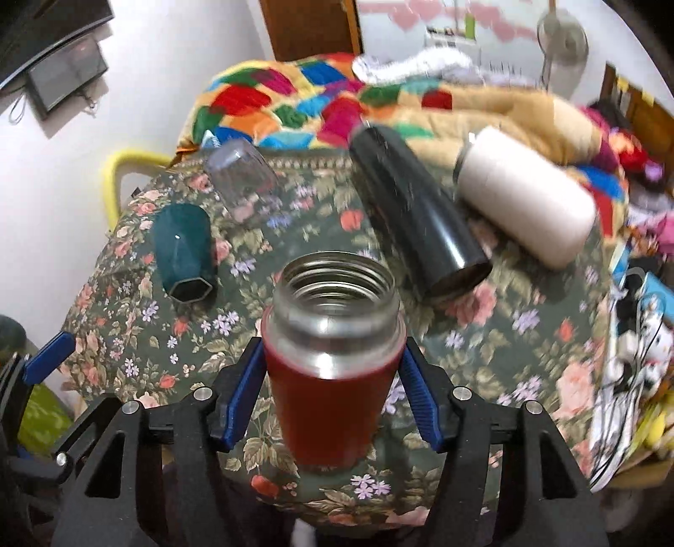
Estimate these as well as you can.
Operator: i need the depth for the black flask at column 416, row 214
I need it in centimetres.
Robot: 17.8
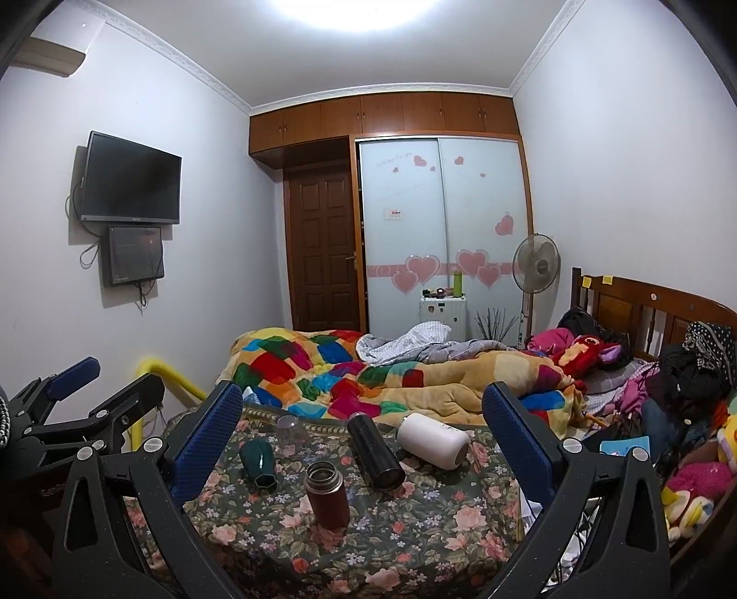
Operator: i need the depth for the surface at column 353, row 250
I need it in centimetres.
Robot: 300.4
